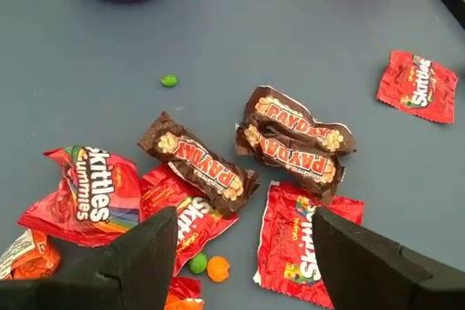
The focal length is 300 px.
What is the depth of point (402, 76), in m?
0.304
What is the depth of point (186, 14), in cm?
34.5
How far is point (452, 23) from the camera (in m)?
0.379
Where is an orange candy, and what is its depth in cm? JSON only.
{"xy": [219, 265], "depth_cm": 20.0}
